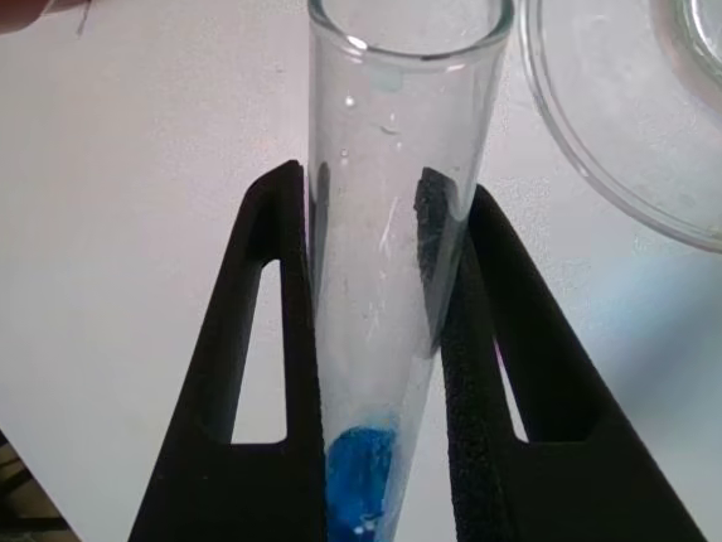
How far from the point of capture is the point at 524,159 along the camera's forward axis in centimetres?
21.9

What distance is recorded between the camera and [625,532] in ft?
0.245

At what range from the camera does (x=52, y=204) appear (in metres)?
0.349

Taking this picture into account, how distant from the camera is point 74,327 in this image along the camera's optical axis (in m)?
0.375

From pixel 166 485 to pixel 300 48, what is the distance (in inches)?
7.48

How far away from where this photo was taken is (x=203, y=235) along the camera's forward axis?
0.988 feet

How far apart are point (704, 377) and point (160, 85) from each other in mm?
198

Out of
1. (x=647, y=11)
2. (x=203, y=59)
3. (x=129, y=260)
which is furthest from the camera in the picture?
(x=129, y=260)

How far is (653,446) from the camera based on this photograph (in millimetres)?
230

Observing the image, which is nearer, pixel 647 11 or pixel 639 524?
pixel 639 524

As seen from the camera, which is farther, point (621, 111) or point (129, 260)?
point (129, 260)

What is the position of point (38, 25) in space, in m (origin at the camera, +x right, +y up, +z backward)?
(-0.130, 0.098, -0.311)

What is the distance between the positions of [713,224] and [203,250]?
178mm

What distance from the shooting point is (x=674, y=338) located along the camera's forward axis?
21.4 cm

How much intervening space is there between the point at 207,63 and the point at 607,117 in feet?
0.443

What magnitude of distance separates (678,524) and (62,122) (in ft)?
0.997

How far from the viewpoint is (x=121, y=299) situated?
34.6cm

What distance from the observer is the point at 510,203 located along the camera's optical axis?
0.742ft

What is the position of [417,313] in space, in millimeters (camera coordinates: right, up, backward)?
(7, -6, -112)

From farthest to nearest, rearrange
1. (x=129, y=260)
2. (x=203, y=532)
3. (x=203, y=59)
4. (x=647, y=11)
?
1. (x=129, y=260)
2. (x=203, y=59)
3. (x=647, y=11)
4. (x=203, y=532)

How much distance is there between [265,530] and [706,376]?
0.169 m

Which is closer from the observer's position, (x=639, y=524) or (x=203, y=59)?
(x=639, y=524)

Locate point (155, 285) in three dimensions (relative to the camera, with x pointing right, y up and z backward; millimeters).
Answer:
(-84, -6, -329)
